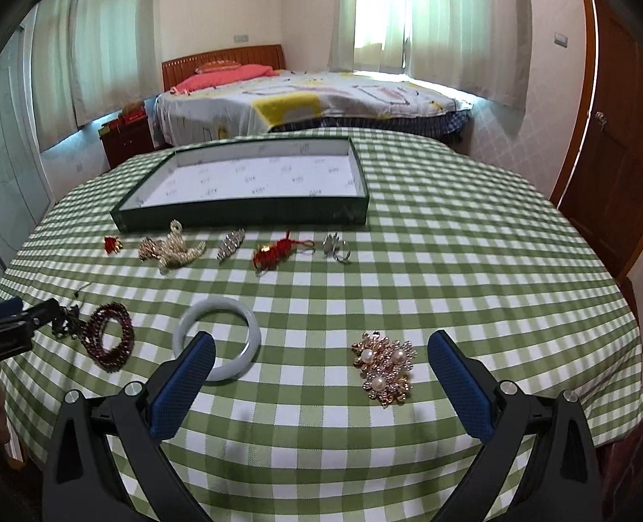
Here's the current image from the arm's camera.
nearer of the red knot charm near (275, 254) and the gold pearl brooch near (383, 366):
The gold pearl brooch.
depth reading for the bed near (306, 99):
656mm.
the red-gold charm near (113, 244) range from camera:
250mm.
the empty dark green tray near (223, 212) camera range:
260mm.
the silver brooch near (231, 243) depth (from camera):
245mm.
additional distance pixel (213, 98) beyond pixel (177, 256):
519mm.
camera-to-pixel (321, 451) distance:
119mm.
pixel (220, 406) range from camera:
137mm.
